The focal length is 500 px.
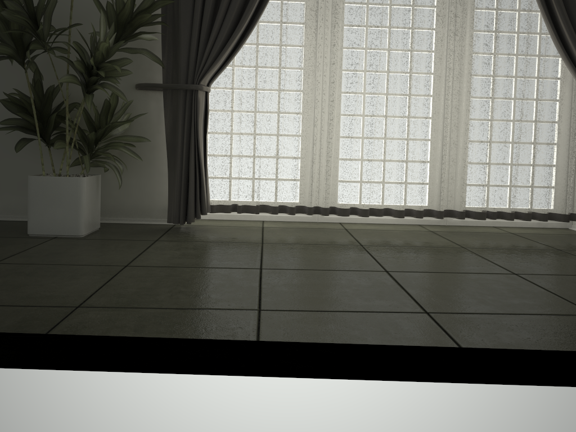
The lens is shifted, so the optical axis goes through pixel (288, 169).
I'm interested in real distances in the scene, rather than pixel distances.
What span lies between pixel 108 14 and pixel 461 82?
2390 millimetres

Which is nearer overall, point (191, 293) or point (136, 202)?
point (191, 293)

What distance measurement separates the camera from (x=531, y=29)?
354 cm

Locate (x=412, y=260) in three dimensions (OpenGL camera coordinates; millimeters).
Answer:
(643, -473, -2564)

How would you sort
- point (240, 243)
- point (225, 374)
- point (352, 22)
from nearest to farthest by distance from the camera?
point (225, 374) < point (240, 243) < point (352, 22)

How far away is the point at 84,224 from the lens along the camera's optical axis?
9.59 ft

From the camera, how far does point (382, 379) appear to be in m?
1.44

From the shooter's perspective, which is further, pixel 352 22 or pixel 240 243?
pixel 352 22

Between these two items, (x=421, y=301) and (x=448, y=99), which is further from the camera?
(x=448, y=99)

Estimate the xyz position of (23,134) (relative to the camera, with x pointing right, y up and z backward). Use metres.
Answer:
(-1.83, 0.24, -3.44)

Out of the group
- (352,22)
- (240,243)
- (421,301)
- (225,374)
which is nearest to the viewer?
(225,374)

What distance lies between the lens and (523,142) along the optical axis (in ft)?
11.7

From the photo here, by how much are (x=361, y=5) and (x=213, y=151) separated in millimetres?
1430

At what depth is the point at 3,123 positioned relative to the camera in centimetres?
299

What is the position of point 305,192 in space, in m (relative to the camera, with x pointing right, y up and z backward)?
(0.12, -0.17, -3.53)

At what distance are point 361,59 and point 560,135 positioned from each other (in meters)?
1.54

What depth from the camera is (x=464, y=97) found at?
3.51 metres

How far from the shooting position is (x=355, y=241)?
3.05 metres

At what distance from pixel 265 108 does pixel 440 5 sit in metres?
1.43

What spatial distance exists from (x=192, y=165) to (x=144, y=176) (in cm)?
53

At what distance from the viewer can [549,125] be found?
3507 mm

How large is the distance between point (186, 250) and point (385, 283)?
3.62 feet

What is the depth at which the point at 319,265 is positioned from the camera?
239 cm
